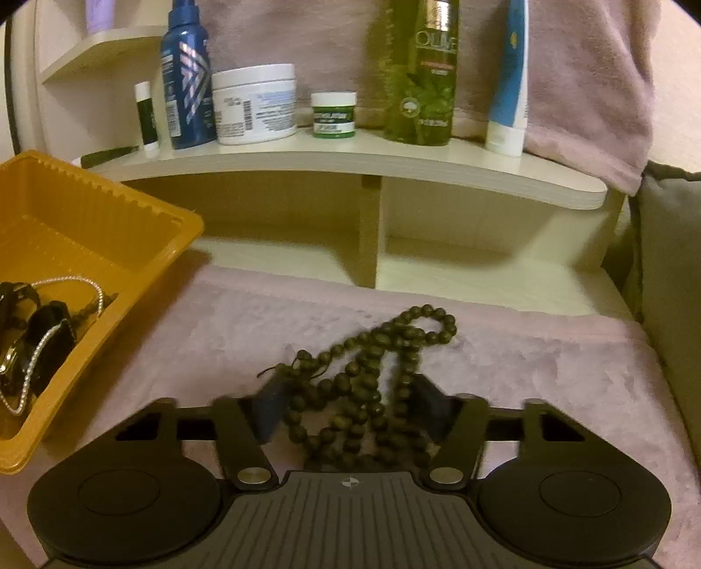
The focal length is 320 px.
In camera coordinates, the spot at (619, 227) has a depth of 23 cm.
From the lens, the pink cloth located at (548, 372) is about 17 cm away.
Between the spot at (425, 53) and the blue spray bottle located at (186, 75), the object deeper in the scene is the blue spray bottle located at (186, 75).
Judging by eye, the spot at (273, 211) is 31 cm from the camera.
For the spot at (91, 473) versus the tray located at (110, 228), closer to the camera is the spot at (91, 473).
The segment joining the spot at (425, 53) and the tray located at (110, 228) has a length of 27 cm.
From the viewpoint of this photo, the spot at (122, 245) is 22 cm away.
Relative to the camera, the spot at (560, 317) sits at a depth of 20 cm.
